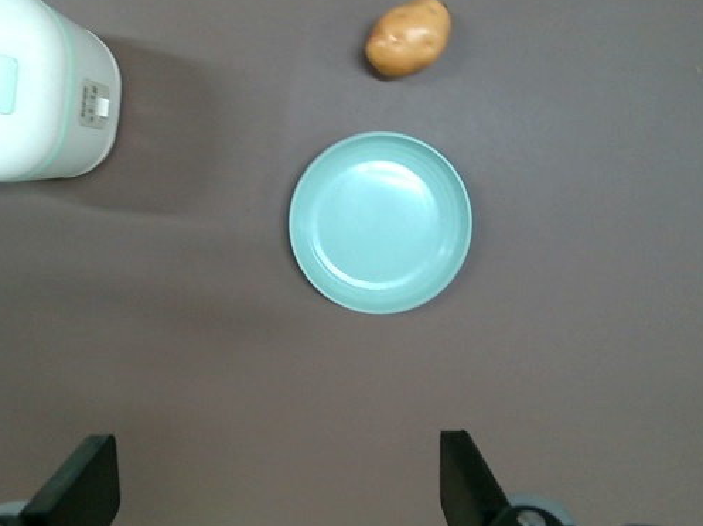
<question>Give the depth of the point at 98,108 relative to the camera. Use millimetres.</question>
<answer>503 mm.</answer>
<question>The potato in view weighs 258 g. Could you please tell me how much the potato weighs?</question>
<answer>The potato weighs 258 g.</answer>
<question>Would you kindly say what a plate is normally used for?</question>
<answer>A plate is normally used for serving or holding food.</answer>
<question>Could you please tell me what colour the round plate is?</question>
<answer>The plate is a light turquoise colour.</answer>
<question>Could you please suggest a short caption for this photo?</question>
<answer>Tabletop items before a gripper</answer>
